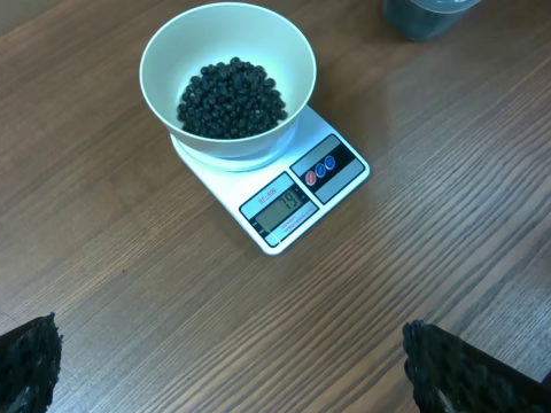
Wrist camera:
1. Let me know the depth of point (454, 263). [mm] Tell me briefly.
Roughly 408 millimetres from the viewpoint.
2. the depth at point (545, 188), in mm? Answer in a sentence.
It's roughly 448 millimetres from the lens.
3. Compute the depth difference, point (71, 187) minus point (172, 390). [mm] Tell me briefly.
Around 62 millimetres, I think.
4. How far away from the viewer does point (28, 285) sit, in mm? Answer in a sentence.
It's roughly 362 millimetres from the lens.
